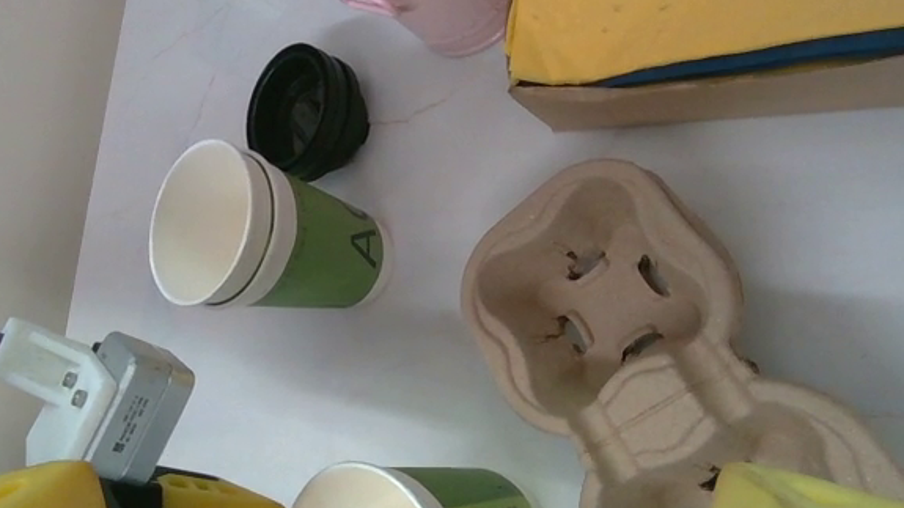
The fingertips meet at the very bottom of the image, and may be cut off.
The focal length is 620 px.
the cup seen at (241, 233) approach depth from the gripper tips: 8.1 inches.
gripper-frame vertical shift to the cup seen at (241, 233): Down by 1.8 inches.
